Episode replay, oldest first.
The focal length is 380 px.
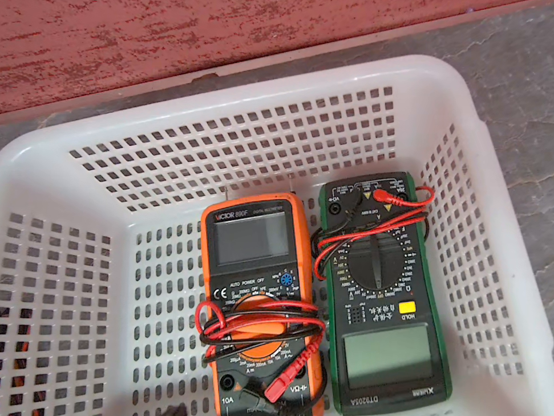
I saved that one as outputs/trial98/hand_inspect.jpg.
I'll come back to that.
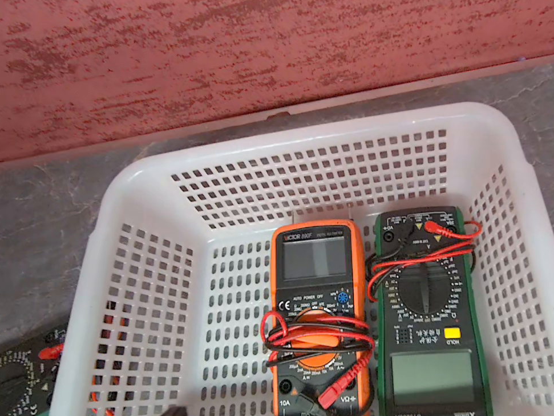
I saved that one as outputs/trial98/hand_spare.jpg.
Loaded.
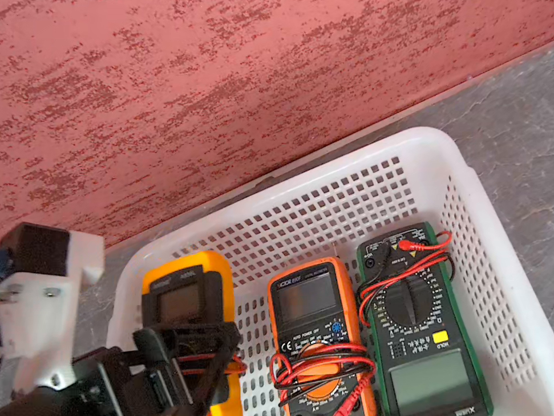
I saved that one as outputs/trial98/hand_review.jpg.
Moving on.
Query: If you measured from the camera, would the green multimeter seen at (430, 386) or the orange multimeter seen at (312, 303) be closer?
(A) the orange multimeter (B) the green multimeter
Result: (B) the green multimeter
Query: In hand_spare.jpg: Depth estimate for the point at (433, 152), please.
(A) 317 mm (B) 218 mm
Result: (A) 317 mm
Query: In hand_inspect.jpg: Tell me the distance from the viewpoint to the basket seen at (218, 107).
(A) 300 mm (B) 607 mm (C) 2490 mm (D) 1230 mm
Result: (A) 300 mm
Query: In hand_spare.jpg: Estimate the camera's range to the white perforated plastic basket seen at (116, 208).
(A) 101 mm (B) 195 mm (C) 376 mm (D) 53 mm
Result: (C) 376 mm
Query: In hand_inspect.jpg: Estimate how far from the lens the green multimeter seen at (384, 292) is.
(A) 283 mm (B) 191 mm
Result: (A) 283 mm
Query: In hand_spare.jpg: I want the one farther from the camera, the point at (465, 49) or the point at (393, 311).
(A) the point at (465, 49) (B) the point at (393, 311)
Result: (A) the point at (465, 49)
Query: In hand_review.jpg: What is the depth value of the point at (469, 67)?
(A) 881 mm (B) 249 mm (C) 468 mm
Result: (C) 468 mm
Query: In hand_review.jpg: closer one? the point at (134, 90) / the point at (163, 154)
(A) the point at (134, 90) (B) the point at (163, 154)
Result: (A) the point at (134, 90)
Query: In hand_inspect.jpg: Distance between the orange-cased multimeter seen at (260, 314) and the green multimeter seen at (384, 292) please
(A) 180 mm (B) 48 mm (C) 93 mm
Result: (C) 93 mm
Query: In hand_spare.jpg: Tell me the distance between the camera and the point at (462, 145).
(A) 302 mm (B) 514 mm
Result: (A) 302 mm
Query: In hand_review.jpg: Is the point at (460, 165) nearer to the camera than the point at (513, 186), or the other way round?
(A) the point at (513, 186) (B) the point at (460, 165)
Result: (B) the point at (460, 165)
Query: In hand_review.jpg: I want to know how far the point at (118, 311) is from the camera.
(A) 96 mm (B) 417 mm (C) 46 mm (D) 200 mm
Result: (B) 417 mm
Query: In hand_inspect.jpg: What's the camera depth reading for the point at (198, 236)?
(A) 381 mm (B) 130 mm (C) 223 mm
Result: (A) 381 mm
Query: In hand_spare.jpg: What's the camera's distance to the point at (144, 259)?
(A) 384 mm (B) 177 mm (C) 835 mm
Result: (A) 384 mm
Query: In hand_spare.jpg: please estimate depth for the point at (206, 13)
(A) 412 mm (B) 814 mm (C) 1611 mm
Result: (A) 412 mm
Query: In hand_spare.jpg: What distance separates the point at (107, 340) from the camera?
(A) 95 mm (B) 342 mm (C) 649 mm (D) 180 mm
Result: (B) 342 mm
